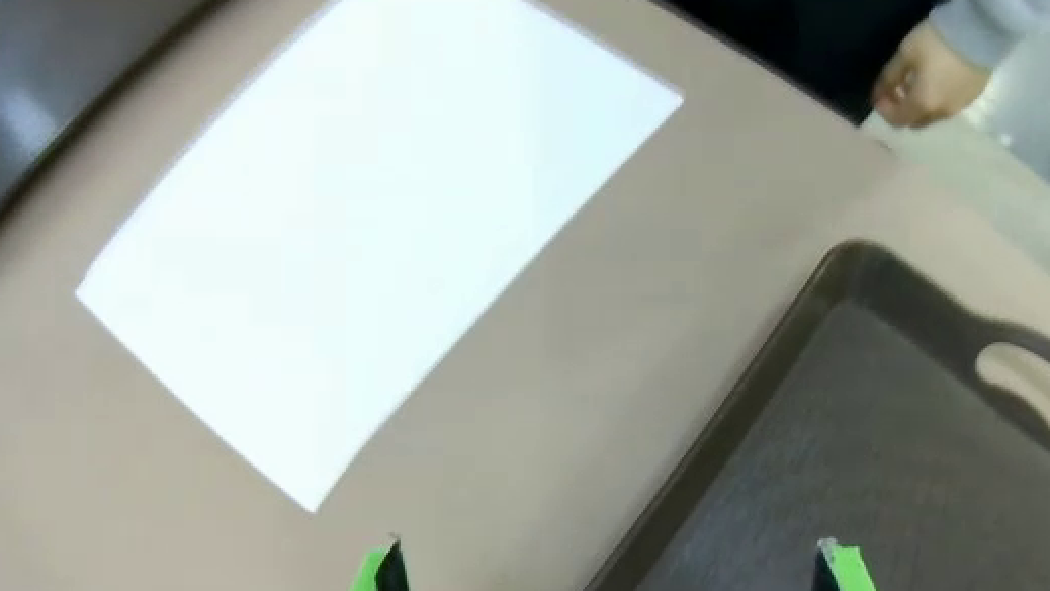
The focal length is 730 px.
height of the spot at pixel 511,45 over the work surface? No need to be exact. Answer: Around 0 cm
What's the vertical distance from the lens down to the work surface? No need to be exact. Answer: Around 34 cm
